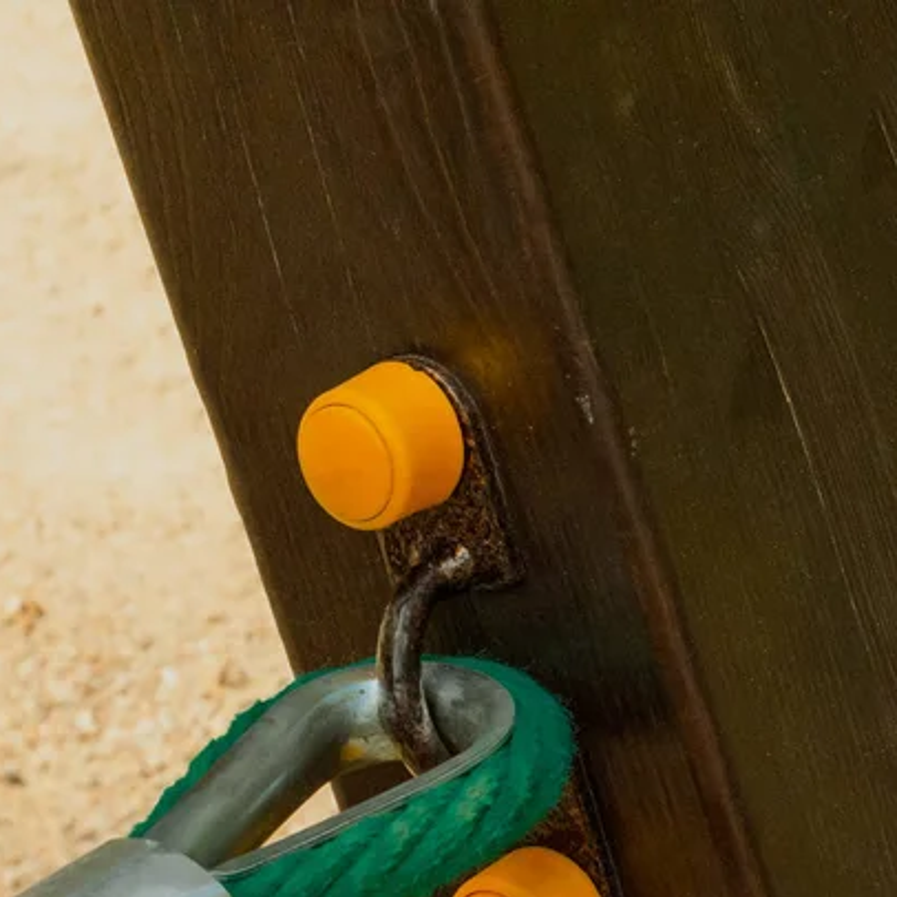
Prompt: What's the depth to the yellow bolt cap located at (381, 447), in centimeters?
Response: Roughly 53.6 cm.

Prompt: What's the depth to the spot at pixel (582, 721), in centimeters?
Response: Roughly 55.6 cm.

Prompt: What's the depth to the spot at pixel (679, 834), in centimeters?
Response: Roughly 55.4 cm.

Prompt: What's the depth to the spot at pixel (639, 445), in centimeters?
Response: Roughly 53.1 cm.

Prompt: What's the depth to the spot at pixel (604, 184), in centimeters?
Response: Roughly 52.6 cm.

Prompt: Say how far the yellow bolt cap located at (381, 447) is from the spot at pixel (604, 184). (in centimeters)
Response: Best guess: 6.7 cm.

